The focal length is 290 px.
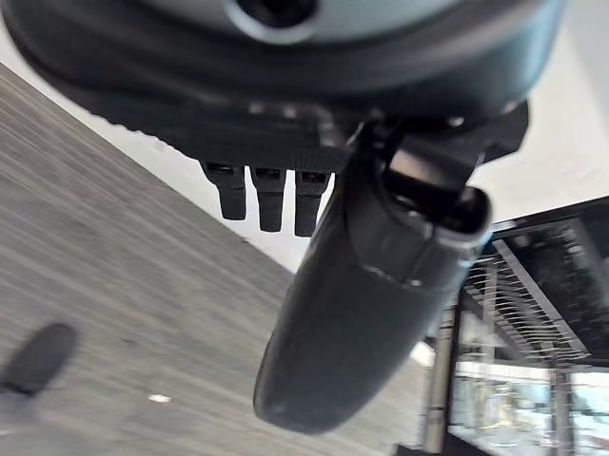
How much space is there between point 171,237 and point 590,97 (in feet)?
2.36

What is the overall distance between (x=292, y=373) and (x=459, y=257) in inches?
1.73

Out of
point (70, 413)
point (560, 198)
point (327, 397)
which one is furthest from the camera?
point (70, 413)

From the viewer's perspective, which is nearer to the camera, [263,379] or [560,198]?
[263,379]

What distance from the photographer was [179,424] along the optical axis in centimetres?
59.5

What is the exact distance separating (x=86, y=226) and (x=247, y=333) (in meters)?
0.41

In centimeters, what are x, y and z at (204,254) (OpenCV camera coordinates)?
(-27.5, 3.9, 70.2)

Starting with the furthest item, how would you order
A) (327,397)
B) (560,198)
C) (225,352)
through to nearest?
(225,352)
(560,198)
(327,397)

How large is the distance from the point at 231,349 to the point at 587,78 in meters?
0.75

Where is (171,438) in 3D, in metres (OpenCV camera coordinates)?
(-0.293, 0.405, 0.582)

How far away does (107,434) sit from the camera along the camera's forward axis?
52.3cm

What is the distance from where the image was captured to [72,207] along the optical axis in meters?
0.56

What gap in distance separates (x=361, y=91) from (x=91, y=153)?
2.466 feet

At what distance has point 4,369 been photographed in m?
0.46

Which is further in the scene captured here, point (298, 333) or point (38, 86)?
point (38, 86)

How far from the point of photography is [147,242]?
0.63 m

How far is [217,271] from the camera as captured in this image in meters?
0.71

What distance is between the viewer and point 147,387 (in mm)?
576

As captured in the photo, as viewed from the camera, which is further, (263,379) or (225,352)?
(225,352)

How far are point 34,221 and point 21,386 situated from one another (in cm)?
28.3

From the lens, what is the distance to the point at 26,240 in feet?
1.68

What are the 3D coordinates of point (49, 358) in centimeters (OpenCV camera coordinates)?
(-46.6, 21.0, 49.9)

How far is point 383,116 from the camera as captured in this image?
5.0 cm
